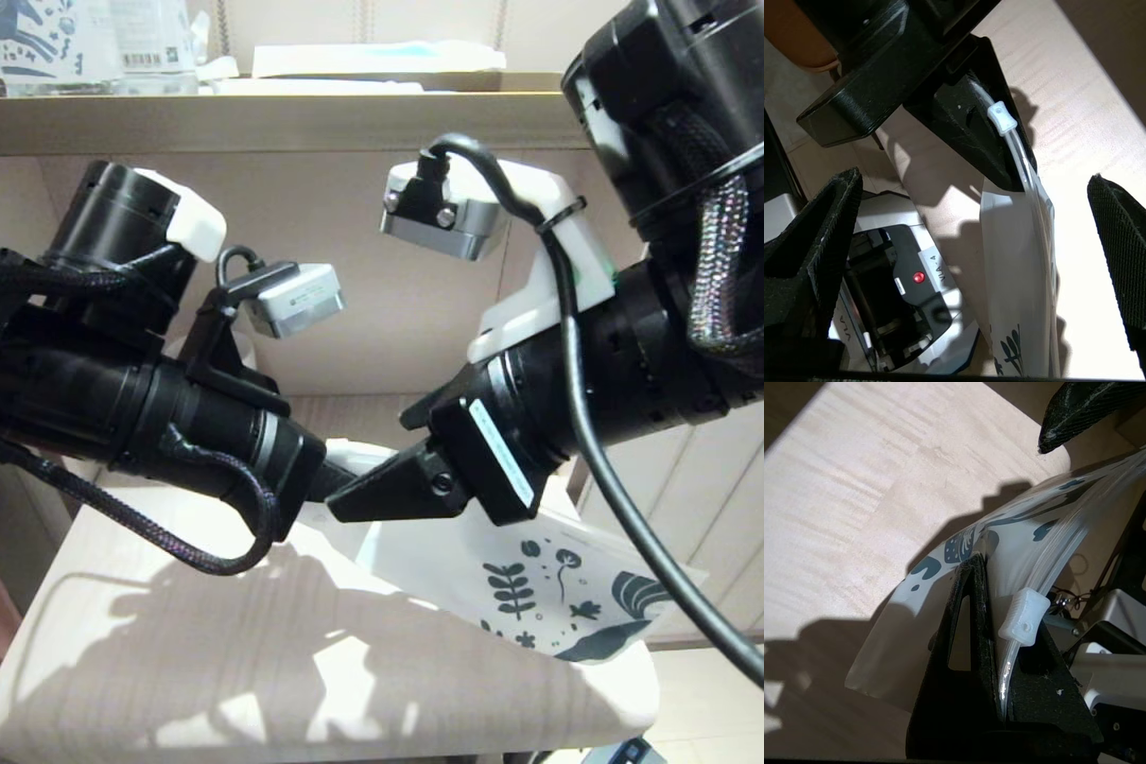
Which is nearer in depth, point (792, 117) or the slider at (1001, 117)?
the slider at (1001, 117)
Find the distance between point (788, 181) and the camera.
around 18.7 inches
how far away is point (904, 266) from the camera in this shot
around 32.3 inches
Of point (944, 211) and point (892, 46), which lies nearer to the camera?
point (892, 46)
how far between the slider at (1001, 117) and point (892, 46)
around 2.4 inches
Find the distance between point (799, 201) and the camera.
around 18.6 inches
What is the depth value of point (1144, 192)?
around 11.5 inches
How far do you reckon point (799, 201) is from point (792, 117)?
around 35.2 inches
